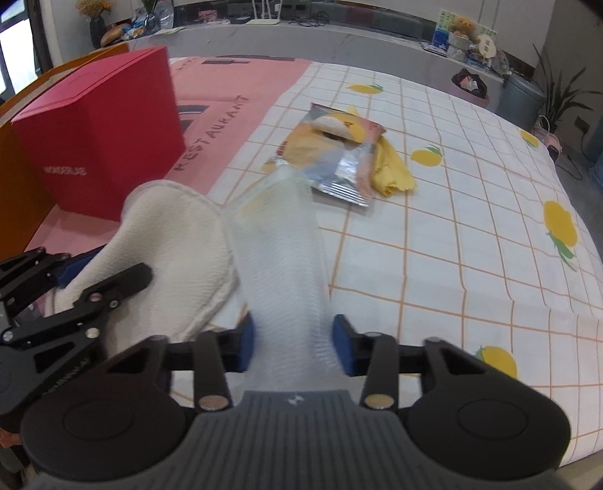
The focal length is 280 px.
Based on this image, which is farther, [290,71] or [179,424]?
[290,71]

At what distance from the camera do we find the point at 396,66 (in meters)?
1.22

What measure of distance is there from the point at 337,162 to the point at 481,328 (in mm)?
169

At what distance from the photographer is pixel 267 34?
1252 mm

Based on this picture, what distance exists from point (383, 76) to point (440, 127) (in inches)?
6.91

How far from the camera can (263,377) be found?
0.13 meters

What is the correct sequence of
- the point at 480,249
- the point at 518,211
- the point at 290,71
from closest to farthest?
the point at 480,249, the point at 518,211, the point at 290,71

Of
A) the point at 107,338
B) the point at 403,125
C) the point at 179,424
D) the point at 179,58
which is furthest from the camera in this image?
the point at 179,58

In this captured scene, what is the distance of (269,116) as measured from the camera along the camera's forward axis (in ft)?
1.01

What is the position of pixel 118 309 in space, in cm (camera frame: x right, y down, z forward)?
(-12.2, 3.7, 16.4)

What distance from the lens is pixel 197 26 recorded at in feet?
4.33

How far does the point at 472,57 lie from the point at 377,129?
5.215ft

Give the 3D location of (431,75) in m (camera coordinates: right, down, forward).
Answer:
(0.724, -0.974, 1.184)

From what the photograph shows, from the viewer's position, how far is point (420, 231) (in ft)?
0.70

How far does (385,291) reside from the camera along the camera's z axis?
183 mm

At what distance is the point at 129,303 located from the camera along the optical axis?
0.17 meters

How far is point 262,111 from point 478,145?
29.1cm

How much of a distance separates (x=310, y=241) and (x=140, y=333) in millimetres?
122

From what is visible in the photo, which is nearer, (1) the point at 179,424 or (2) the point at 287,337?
(1) the point at 179,424

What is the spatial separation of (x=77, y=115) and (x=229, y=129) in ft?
0.62

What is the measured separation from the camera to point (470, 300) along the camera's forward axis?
180 mm

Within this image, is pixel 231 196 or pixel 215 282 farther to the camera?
pixel 231 196

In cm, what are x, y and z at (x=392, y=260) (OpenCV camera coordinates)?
(6.9, 0.4, 19.8)
